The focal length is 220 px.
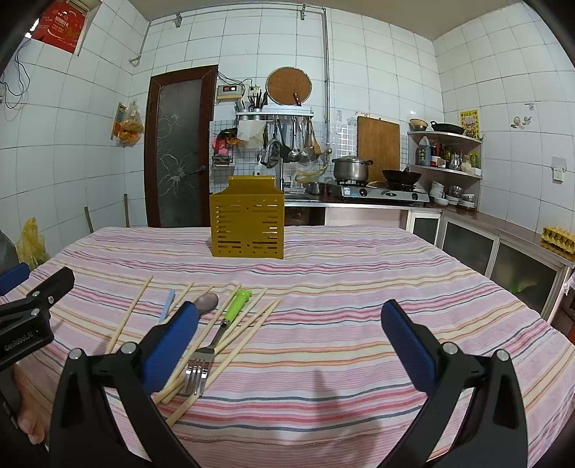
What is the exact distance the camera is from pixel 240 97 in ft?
4.88

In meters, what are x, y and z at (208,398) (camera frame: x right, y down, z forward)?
(-0.068, 0.137, 0.142)

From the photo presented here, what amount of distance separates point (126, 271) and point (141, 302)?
5.25 inches

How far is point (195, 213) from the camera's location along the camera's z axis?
1.78 m

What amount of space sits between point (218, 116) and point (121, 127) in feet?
2.91

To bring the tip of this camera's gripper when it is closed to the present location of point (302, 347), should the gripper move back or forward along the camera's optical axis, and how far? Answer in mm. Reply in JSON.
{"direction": "forward", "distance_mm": 84}

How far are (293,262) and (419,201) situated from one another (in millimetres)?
1403

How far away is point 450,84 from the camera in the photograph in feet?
4.70

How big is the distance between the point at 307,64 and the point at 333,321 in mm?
1993

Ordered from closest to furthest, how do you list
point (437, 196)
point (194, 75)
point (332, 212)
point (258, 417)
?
1. point (258, 417)
2. point (332, 212)
3. point (194, 75)
4. point (437, 196)

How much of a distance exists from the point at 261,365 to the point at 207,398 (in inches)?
2.51

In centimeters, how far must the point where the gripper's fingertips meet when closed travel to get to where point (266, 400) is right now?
10.2

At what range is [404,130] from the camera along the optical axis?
5.632 feet

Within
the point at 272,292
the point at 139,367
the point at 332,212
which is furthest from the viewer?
the point at 332,212

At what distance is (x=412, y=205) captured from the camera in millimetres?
1345

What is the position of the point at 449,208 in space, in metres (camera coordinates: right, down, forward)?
(1.260, -0.215, 1.391)

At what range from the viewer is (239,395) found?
0.15 m

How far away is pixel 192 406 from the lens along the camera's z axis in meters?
0.13

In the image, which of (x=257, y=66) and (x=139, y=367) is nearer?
(x=139, y=367)

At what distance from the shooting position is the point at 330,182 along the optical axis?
167.7cm

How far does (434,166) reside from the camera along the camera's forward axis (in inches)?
62.06

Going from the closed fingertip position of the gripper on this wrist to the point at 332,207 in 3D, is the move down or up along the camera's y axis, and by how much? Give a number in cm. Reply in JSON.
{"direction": "up", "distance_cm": 20.6}

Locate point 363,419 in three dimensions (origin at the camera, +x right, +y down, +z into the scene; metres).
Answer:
(0.059, 0.143, 0.122)

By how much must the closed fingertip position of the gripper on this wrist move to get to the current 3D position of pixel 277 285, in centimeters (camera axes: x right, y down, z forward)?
(-1.8, 4.0, 21.5)

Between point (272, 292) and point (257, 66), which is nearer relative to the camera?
point (272, 292)

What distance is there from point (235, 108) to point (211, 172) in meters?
0.57

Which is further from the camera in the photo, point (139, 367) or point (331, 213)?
point (331, 213)
